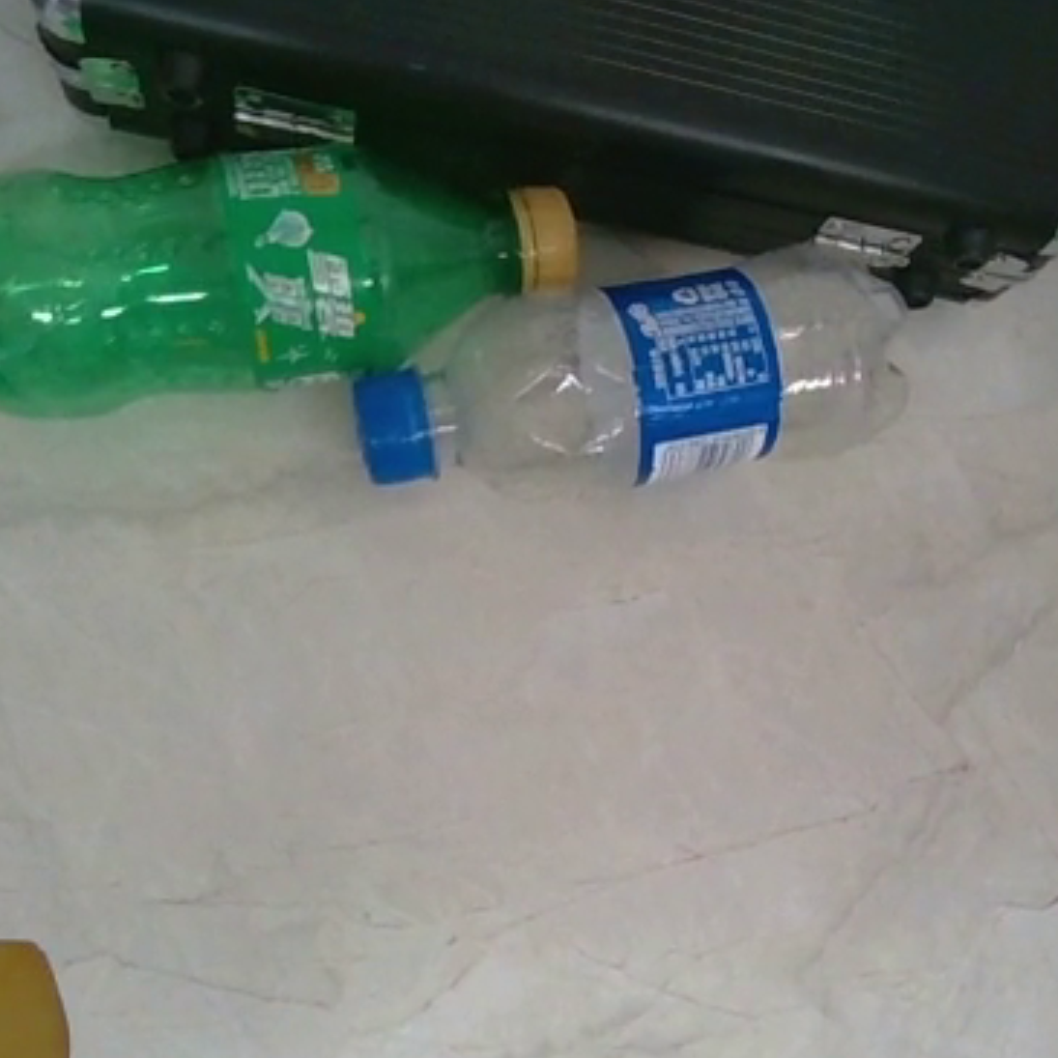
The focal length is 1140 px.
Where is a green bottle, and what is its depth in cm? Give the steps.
Location: (236, 279)
Edge pixels: (234, 154), (257, 385)
Apparent size = sqrt((257 - 234)**2 + (385 - 154)**2) = 232 px
Real size ~ 5.7 cm
Distance from the camera = focal length * real size / apparent size = 1140 * 5.7 / 232 = 28.0 cm
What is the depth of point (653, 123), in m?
0.307
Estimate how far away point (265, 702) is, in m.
0.316
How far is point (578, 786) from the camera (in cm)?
33.6
